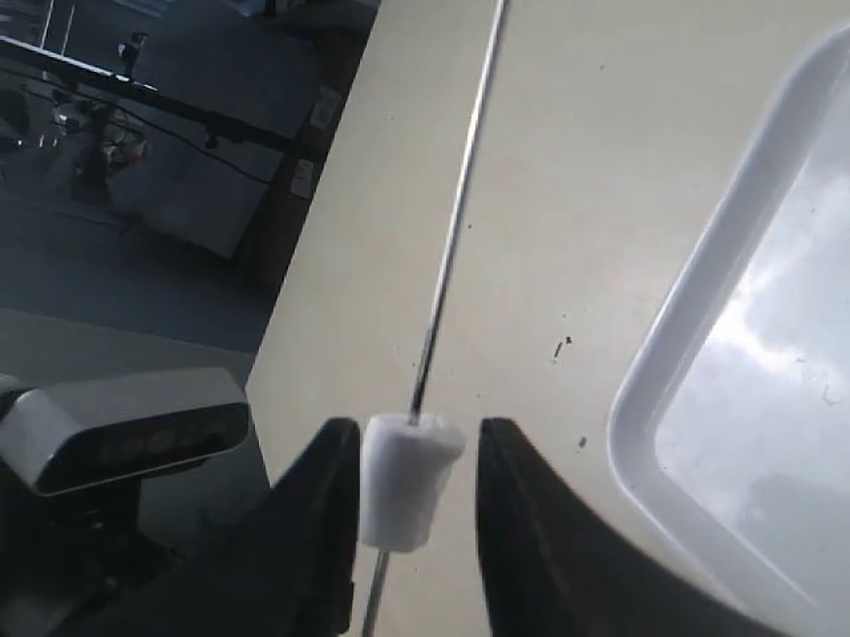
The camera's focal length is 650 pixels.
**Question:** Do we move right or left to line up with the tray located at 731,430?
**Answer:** right

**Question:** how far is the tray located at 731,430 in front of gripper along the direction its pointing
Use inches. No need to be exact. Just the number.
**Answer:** 4

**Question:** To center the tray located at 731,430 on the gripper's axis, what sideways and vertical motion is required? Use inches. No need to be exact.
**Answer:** 4 right / 2 down

